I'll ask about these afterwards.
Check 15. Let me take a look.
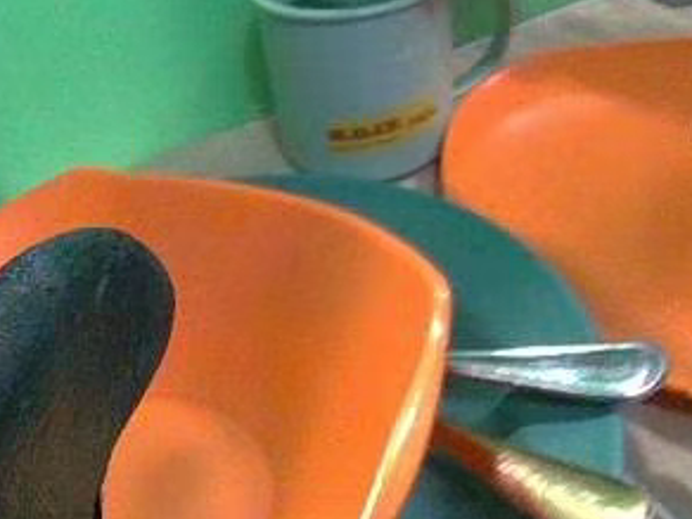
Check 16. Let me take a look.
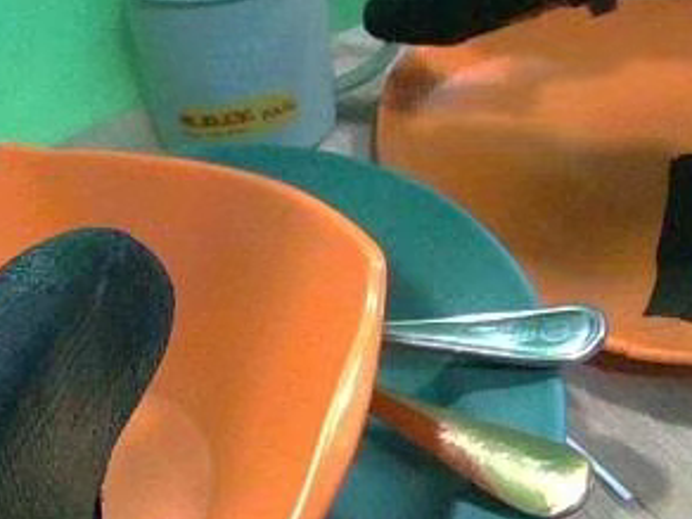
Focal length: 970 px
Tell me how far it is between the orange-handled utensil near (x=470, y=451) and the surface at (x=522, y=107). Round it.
8 in
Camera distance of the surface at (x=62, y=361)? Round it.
3 in
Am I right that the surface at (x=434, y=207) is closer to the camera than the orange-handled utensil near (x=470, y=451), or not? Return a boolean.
false
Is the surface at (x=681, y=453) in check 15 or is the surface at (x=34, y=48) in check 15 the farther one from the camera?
the surface at (x=34, y=48) in check 15
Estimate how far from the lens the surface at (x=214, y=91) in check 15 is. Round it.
18 in
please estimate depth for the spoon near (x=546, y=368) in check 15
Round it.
10 in
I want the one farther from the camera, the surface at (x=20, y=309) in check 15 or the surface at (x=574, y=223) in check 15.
the surface at (x=574, y=223) in check 15
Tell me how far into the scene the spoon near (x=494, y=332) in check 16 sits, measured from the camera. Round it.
10 in
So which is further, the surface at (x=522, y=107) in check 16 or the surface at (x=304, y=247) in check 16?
the surface at (x=522, y=107) in check 16
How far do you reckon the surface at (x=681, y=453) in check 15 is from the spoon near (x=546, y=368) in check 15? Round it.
2 in
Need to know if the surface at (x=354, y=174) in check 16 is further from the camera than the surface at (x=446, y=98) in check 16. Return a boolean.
false
